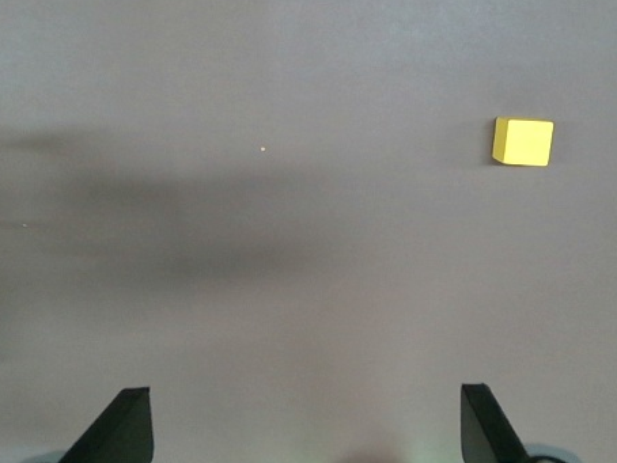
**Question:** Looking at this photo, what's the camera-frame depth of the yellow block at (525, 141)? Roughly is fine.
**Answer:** about 56 cm

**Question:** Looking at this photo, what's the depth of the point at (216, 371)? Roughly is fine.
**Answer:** about 71 cm

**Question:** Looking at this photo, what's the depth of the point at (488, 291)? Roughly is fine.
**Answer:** about 65 cm

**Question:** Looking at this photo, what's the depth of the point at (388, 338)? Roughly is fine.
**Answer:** about 68 cm

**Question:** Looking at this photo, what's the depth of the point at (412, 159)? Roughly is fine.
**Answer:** about 62 cm

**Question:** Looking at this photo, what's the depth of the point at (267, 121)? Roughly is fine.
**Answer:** about 62 cm

